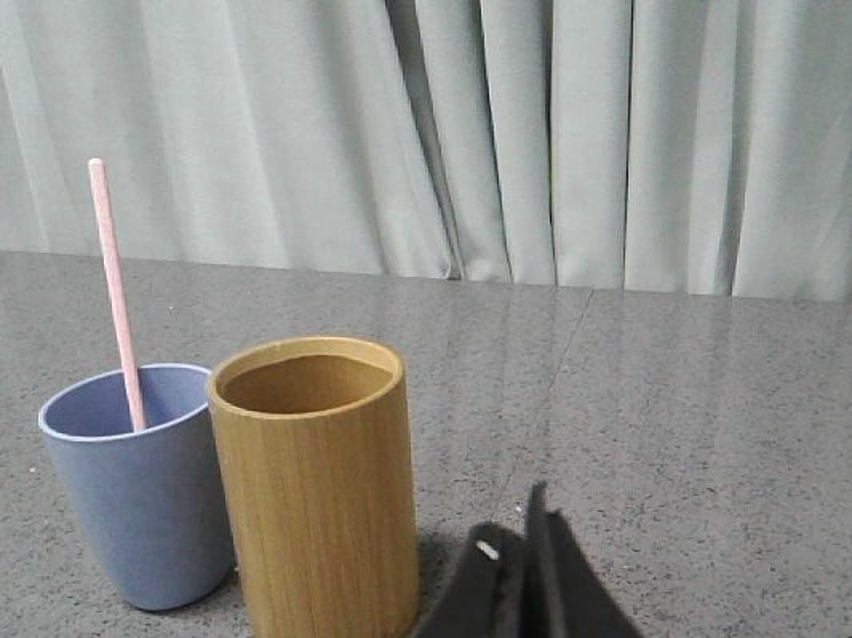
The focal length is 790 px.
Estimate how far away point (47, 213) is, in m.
0.948
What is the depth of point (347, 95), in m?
0.807
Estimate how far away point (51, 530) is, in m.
0.456
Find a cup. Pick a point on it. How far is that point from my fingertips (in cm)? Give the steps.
Where the fingertips would meet: pixel (526, 581), depth ≈ 11.7 cm
Cup: pixel (144, 488), depth ≈ 35.1 cm
Ahead = object depth − fingertip depth = 35.1 − 11.7 = 23.4 cm
Right of the fingertips ≈ -16.3 cm
Down from the fingertips ≈ 2.3 cm
Total distance = √(ahead² + right² + down²) = √(23.4² + (-16.3)² + 2.3²) = 28.6 cm
